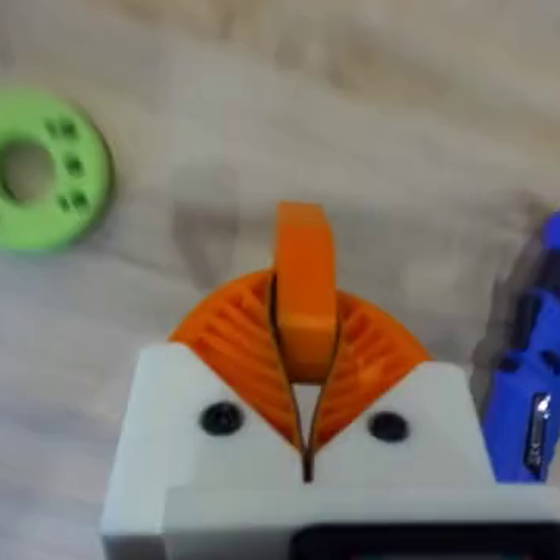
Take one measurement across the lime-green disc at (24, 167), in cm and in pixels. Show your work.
Real size ≈ 8.8 cm
Endpoints: (18, 250), (31, 90)
Size in the image = √((31 − 18)² + (250 − 90)²) = 161 px
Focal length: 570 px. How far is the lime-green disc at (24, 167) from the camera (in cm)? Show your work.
Distance from the camera = focal length × real size / size in the image = 570 × 8.8 / 161 = 31.2 cm
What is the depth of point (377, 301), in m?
0.36
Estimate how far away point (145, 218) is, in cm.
34.5
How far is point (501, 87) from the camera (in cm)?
35.8
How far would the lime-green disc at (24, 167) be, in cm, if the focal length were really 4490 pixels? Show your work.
Distance from the camera = focal length × real size / size in the image = 4490 × 8.8 / 161 = 245.4 cm
